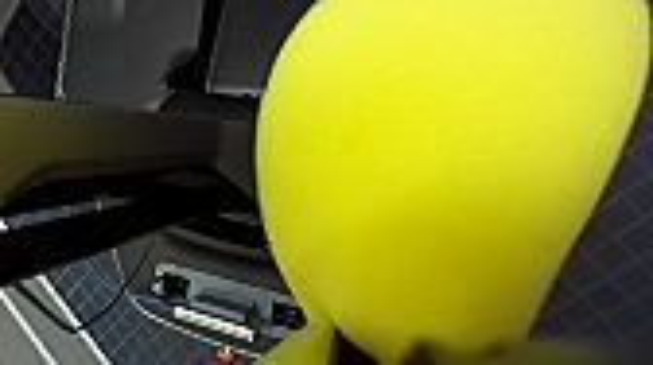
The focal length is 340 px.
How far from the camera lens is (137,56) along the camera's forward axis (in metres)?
0.453

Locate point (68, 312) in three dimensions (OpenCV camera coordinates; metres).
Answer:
(-0.702, 0.359, 0.949)

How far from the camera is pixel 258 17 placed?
1.438 ft

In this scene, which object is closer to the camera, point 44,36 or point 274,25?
point 274,25

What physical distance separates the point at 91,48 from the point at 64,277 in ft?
2.499

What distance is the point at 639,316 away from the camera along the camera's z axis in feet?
1.846

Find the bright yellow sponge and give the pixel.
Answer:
(437, 176)

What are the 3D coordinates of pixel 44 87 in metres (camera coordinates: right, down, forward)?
(-0.719, -0.259, 0.889)

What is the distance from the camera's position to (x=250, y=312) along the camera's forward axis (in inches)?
15.83

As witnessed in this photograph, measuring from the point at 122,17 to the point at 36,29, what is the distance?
25.14 inches

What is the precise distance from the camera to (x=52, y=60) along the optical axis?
0.867m

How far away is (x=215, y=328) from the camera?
397 millimetres

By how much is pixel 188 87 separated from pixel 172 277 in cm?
24.8

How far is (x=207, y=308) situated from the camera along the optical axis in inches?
15.87

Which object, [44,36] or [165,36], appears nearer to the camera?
[165,36]

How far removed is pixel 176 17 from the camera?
434 mm

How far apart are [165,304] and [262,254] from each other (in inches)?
5.98

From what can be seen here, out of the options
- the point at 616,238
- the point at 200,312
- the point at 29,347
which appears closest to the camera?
the point at 200,312
